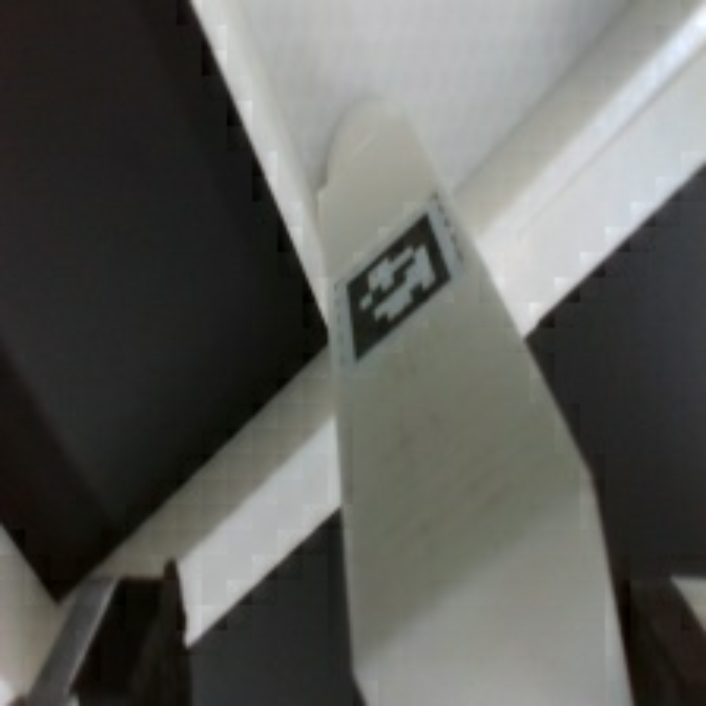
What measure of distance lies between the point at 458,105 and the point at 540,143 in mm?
28

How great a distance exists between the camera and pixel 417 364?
8.7cm

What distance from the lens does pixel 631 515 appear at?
237 millimetres

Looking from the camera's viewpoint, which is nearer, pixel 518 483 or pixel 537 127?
pixel 518 483

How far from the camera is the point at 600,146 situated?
0.16m

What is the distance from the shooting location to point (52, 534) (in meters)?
0.20

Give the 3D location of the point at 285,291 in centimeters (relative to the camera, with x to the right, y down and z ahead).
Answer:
(-2.7, -1.2, 18.5)

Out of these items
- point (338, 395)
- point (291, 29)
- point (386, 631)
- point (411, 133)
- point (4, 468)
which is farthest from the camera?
point (4, 468)

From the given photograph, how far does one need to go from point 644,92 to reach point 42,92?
188 millimetres

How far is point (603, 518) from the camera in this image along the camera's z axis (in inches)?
9.27

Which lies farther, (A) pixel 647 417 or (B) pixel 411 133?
(A) pixel 647 417

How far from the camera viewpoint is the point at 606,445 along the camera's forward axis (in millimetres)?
224

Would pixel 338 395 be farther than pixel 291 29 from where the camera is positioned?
No

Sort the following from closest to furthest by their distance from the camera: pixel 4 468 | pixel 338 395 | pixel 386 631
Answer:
pixel 386 631
pixel 338 395
pixel 4 468

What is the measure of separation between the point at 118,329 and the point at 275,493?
6.7 centimetres

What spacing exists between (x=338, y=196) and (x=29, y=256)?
112mm

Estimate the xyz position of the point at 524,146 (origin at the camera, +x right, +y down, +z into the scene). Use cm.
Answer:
(5.6, -3.8, 16.9)

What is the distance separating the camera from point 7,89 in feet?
0.51

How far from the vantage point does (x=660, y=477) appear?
9.18 inches

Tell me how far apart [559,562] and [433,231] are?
53 millimetres

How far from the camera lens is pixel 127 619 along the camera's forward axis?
76 mm

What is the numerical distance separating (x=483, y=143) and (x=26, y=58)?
15.0 cm

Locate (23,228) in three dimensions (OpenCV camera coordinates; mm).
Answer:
(-113, -23, 168)
